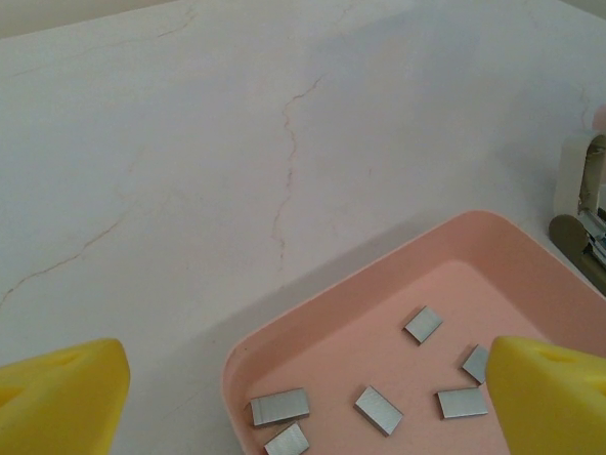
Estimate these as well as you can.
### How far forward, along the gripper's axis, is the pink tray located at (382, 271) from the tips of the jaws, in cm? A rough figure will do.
11

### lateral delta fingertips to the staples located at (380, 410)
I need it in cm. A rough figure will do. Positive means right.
4

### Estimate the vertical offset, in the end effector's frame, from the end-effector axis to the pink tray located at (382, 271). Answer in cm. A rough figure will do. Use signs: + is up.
-5

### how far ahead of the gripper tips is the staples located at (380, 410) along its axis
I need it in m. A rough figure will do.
0.06

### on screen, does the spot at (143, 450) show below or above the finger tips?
Below

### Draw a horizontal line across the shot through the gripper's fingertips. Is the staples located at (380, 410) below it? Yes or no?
Yes

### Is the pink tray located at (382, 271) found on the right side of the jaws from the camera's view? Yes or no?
Yes

